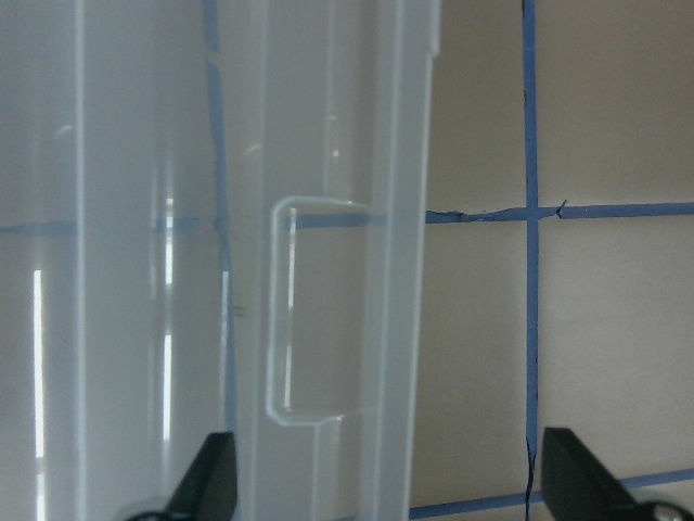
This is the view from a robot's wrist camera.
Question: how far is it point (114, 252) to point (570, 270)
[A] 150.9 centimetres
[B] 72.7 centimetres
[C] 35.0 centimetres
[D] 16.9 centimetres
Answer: [C] 35.0 centimetres

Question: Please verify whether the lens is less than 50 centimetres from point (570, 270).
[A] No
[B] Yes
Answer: [B] Yes

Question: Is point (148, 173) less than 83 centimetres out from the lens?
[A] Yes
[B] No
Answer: [A] Yes

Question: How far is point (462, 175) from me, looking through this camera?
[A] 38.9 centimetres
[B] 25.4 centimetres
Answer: [A] 38.9 centimetres

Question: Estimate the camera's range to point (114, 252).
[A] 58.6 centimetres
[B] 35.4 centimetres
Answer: [B] 35.4 centimetres

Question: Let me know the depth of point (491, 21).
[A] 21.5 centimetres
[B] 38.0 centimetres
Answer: [B] 38.0 centimetres

